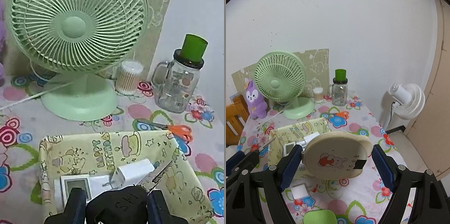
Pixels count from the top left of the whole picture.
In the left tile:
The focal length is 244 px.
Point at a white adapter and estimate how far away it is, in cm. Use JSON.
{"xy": [133, 173], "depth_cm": 35.3}
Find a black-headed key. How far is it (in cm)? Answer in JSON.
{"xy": [117, 218], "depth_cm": 11.3}
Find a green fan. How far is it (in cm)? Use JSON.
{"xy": [78, 30], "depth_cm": 32.1}
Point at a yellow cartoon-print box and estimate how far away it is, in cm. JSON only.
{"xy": [111, 145], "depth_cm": 35.0}
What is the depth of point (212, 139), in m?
0.534
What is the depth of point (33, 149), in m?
0.415
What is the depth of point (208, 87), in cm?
74.8
